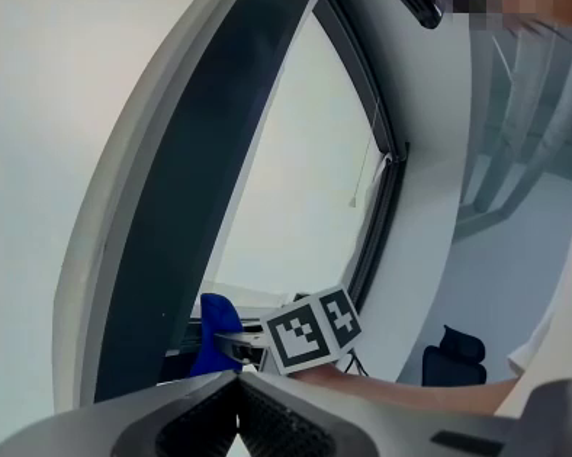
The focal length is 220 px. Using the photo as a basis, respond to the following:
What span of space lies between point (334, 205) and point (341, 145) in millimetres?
181

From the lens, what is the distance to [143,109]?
0.598 ft

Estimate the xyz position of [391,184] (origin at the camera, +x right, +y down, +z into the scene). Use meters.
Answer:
(0.461, -0.195, 0.959)

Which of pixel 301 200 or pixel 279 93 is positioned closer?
pixel 279 93

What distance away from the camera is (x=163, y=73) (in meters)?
0.187

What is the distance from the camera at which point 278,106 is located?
423 millimetres

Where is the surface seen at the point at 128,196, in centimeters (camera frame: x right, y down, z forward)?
(-13.1, -3.2, 15.6)

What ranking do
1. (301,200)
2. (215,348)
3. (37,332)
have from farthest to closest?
(301,200)
(215,348)
(37,332)

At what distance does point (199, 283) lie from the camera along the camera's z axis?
0.245m

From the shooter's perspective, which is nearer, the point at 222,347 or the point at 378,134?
the point at 222,347

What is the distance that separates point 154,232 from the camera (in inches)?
6.60

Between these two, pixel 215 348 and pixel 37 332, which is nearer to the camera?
pixel 37 332

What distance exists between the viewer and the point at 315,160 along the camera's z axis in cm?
56.3

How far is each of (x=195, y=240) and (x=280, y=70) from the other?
0.398 m

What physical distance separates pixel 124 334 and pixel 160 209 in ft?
0.406

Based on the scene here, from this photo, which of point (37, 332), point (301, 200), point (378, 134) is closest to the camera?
point (37, 332)

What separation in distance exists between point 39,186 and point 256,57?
27.7 cm

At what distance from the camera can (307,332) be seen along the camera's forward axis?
195 millimetres

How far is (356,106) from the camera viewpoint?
70.7cm

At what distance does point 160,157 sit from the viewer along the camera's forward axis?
0.162 m

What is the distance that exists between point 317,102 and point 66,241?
0.579 m

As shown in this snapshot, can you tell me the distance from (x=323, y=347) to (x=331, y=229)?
1.809ft

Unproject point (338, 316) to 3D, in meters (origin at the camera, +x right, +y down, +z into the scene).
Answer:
(0.055, 0.087, 0.211)
